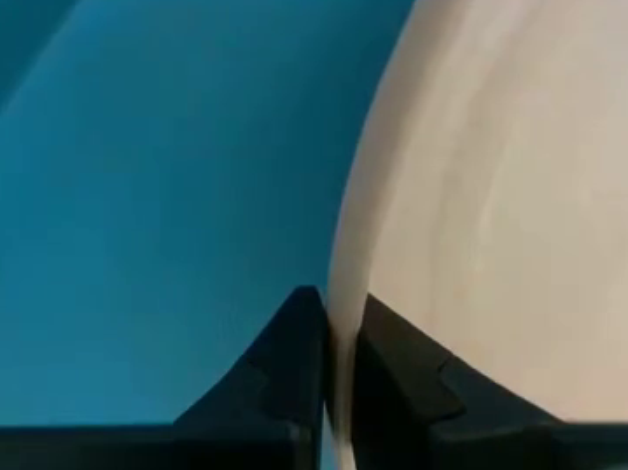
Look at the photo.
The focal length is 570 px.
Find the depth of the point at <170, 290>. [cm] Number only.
13.9
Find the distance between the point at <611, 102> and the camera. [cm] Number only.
13.5
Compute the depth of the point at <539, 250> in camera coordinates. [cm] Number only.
14.2
